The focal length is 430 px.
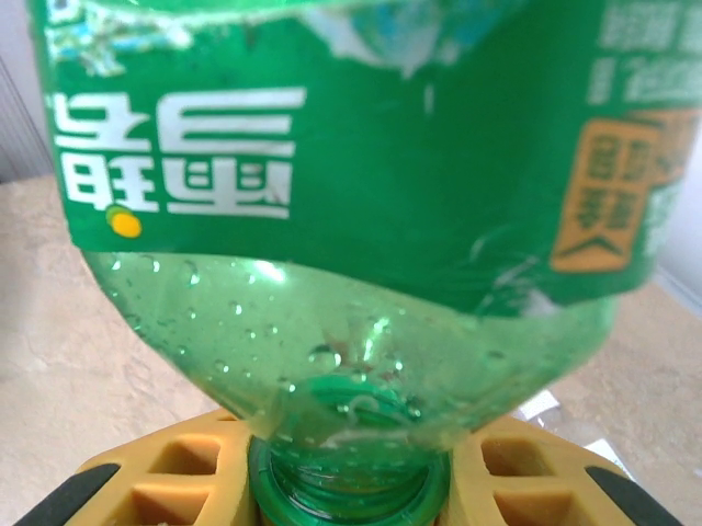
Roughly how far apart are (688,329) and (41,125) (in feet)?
2.766

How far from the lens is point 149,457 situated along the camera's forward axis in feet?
0.214

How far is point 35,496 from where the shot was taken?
0.318 m

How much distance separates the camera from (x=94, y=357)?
39.6cm

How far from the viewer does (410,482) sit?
0.196ft

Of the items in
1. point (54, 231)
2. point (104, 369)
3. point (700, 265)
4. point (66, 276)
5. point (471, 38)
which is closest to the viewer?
point (471, 38)

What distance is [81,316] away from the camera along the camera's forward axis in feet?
1.392

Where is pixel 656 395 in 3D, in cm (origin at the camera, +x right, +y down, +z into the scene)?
(29.9, 13.1, 41.5)

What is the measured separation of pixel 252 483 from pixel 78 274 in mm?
484

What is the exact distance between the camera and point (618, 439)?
1.250ft

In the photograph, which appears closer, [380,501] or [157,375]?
[380,501]

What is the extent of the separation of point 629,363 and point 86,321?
0.546 m

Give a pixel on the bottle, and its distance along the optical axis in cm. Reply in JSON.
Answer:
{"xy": [351, 164], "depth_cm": 4.9}

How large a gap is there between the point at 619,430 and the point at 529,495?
41.7 cm

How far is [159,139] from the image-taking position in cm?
5.0

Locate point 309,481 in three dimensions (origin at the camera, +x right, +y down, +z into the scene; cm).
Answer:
(-0.5, 3.1, 6.0)

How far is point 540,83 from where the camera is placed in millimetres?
48

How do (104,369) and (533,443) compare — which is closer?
(533,443)
